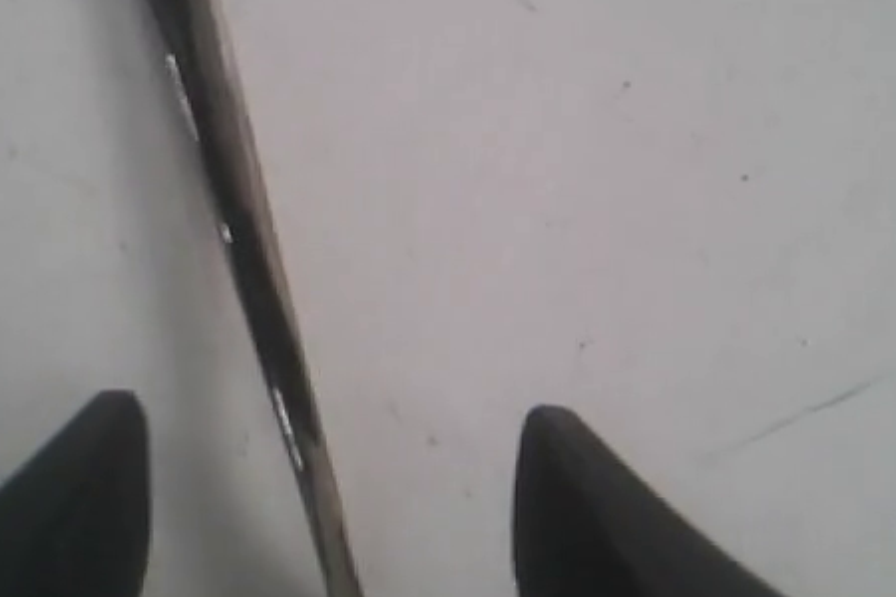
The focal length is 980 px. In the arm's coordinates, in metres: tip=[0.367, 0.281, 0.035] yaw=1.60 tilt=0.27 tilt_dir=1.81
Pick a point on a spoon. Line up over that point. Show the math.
Spoon: at (247, 255)
Spot straight below the gripper: (296, 421)
Error right in the picture ≈ -0.007 m
Error up in the picture ≈ 0.026 m
Picture right, in the arm's axes = (cos(yaw), sin(yaw)) = (cos(1.60), sin(1.60)) = (-0.029, 1.000)
Picture up, in the arm's axes = (-sin(yaw), cos(yaw)) = (-1.000, -0.029)
Move = error right × picture right + error up × picture up = -0.007 × (-0.029, 1.000) + 0.026 × (-1.000, -0.029) = (-0.026, -0.008) m
Target = tip + move = (0.367, 0.281) + (-0.026, -0.008) = (0.341, 0.273) m
Distance to move = √((-0.026)² + (-0.008)²) = 0.027 m
Already lined up (within 0.02 m)? 0.027 ≥ 0.02, so no
